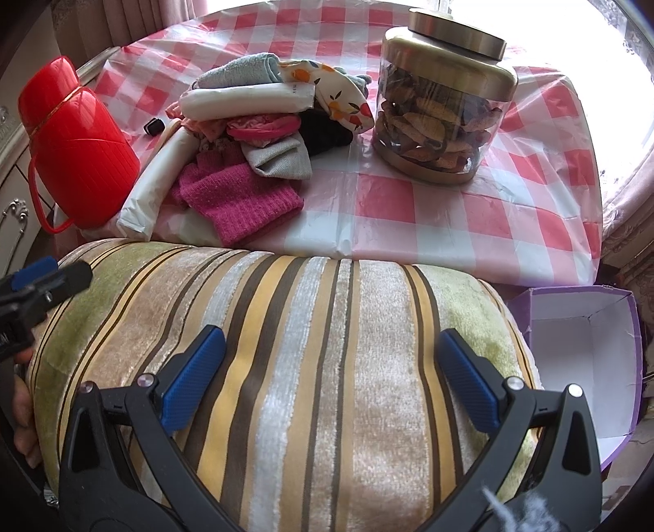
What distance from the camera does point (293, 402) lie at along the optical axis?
0.083 metres

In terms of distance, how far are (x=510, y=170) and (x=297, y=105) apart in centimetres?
28.3

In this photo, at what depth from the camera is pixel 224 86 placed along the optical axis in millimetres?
206

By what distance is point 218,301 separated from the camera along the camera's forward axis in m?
0.121

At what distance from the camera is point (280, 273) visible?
14.0cm

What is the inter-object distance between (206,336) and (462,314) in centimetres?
12.4

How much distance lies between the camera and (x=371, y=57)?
1.371 feet

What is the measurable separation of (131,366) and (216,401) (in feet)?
0.171

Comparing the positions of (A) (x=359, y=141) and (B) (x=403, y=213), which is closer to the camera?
(B) (x=403, y=213)

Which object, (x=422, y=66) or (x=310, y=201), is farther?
(x=310, y=201)

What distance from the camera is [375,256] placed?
0.204 m

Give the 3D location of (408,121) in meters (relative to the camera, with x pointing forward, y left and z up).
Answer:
(0.207, -0.073, 0.126)

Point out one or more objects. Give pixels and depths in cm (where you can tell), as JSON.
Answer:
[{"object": "red thermos jug", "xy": [78, 152]}, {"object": "pink knitted cloth", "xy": [237, 201], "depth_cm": 20.6}, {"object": "glass jar", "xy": [442, 115]}, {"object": "table", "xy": [450, 213], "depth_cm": 22.6}, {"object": "striped velvet cushion", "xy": [311, 368], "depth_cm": 9.4}, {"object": "open purple box", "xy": [585, 352]}]

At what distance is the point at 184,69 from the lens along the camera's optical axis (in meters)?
0.352

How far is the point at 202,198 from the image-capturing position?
0.201 metres

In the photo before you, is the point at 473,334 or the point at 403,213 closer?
the point at 473,334

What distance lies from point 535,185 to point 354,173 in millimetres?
258

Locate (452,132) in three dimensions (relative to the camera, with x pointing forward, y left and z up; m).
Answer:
(0.193, -0.112, 0.113)
